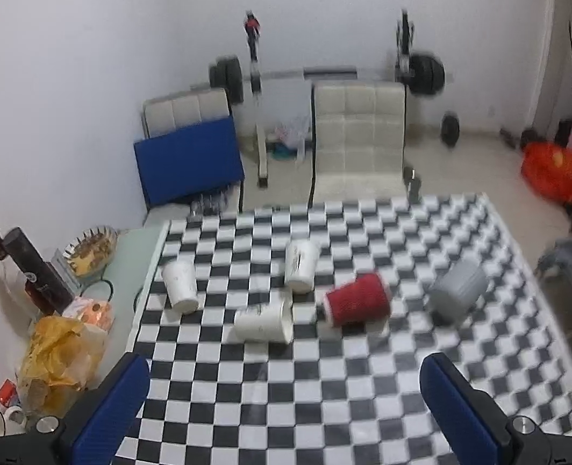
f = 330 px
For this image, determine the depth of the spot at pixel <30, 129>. I'd estimate 624mm.
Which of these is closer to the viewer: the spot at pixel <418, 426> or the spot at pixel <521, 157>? Going with the spot at pixel <418, 426>.
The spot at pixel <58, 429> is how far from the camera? Somewhere near 63mm.
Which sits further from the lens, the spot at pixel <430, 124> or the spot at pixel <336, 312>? I think the spot at pixel <430, 124>.
